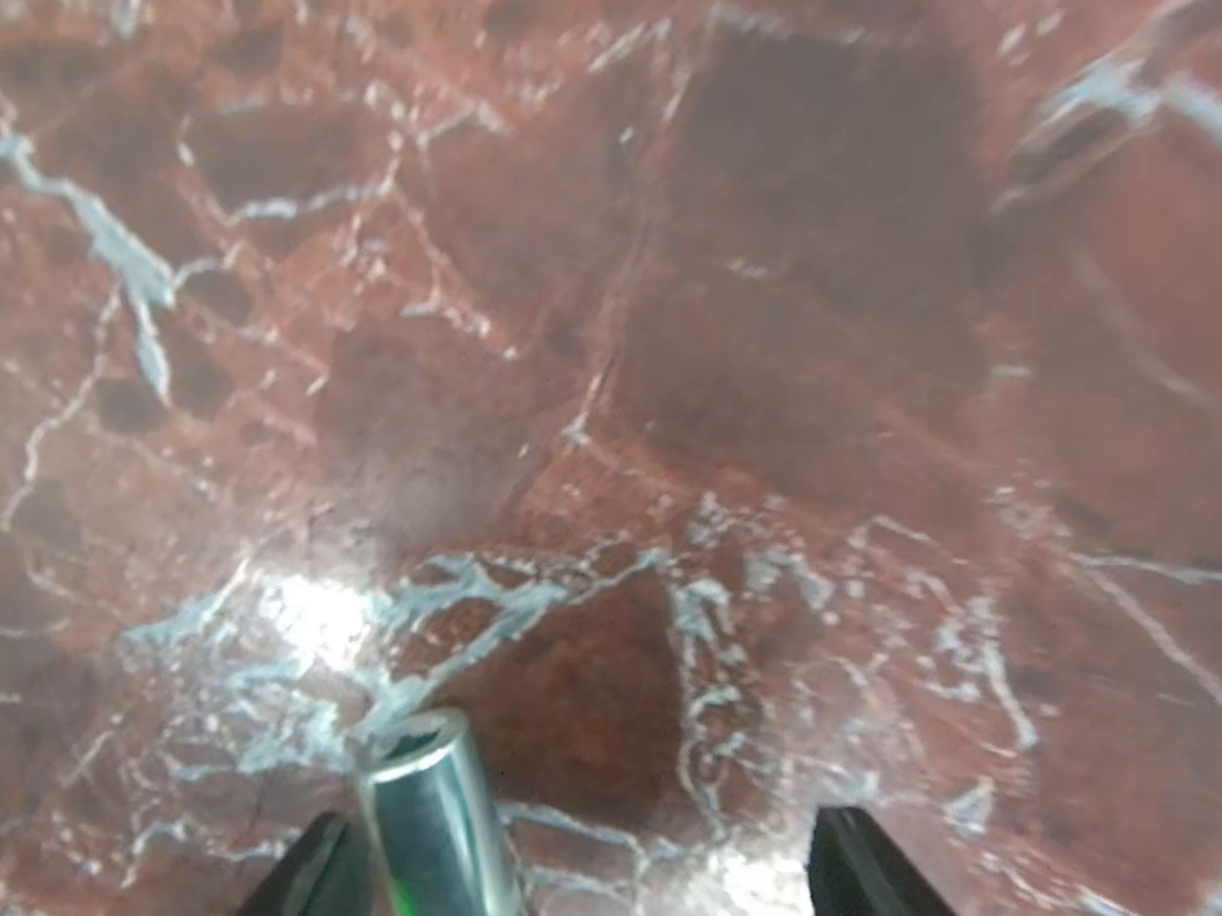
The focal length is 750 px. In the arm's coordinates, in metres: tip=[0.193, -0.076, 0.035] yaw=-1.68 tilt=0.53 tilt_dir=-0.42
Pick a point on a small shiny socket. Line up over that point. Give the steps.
Small shiny socket: pixel (438, 838)
Where the gripper would land: (557, 753)
Offset right in the image ≈ -0.018 m
Offset up in the image ≈ -0.007 m
Image right, in the arm's axes = (cos(yaw), sin(yaw)) = (cos(-1.68), sin(-1.68)) = (-0.109, -0.994)
Image up, in the arm's axes = (-sin(yaw), cos(yaw)) = (0.994, -0.109)
Move = offset right * image right + offset up * image up = -0.018 * (-0.109, -0.994) + (-0.007) * (0.994, -0.109) = (-0.005, 0.019) m
Goal = tip + move = (0.193, -0.076) + (-0.005, 0.019) = (0.188, -0.057) m
Distance to move = sqrt((-0.005)^2 + 0.019^2) = 0.01965 m
Lined up before the move (within 0.02 m)? 0.01965 < 0.02, so yes
